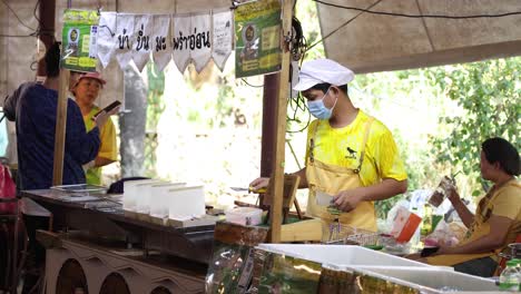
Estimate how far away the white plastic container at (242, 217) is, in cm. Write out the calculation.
Opposite edges: (225, 214), (262, 216)
Actual size ≈ 18.8 cm
Size in the image = √((262 − 225)² + (216 − 214)²) = 37 px
Focal length ≈ 770 px
Distance = focal length × actual size / size in the image = 770 × 18.8 / 37 = 391.2 cm
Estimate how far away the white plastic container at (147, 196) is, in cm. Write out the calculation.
Opposite edges: (155, 180), (140, 212)
Actual size ≈ 20.1 cm
Size in the image = √((155 − 140)² + (212 − 180)²) = 35 px
Distance = focal length × actual size / size in the image = 770 × 20.1 / 35 = 442.2 cm
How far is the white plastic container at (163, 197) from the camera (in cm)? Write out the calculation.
Opposite edges: (152, 185), (184, 185)
Actual size ≈ 17.6 cm
Size in the image = 184 − 152 = 32 px
Distance = focal length × actual size / size in the image = 770 × 17.6 / 32 = 423.5 cm
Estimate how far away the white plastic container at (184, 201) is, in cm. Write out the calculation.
Opposite edges: (168, 203), (205, 204)
Actual size ≈ 20.1 cm
Size in the image = √((205 − 168)² + (204 − 203)²) = 37 px
Distance = focal length × actual size / size in the image = 770 × 20.1 / 37 = 418.3 cm
